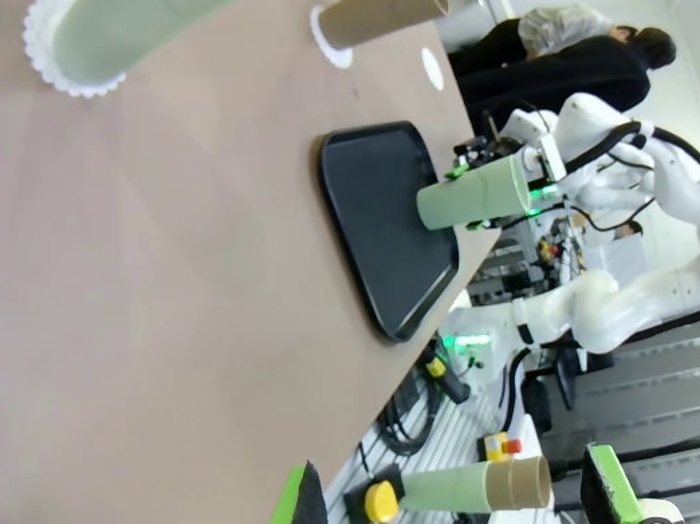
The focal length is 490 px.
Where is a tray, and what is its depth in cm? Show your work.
Pixel: (380, 224)
Edges: (360, 128), (423, 316)
Apparent size = sqrt((423 - 360)**2 + (316 - 128)**2) = 198 px
Physical size ~ 26.3 cm
Depth = focal length * physical size / apparent size = 490 * 26.3 / 198 = 65.1 cm
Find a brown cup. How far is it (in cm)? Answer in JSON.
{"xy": [386, 12], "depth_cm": 53.5}
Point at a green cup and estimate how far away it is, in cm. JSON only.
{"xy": [476, 199], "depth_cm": 69.5}
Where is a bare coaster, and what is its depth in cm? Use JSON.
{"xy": [432, 69], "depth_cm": 98.3}
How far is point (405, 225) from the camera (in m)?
0.685
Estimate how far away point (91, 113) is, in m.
0.264
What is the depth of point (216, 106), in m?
0.383
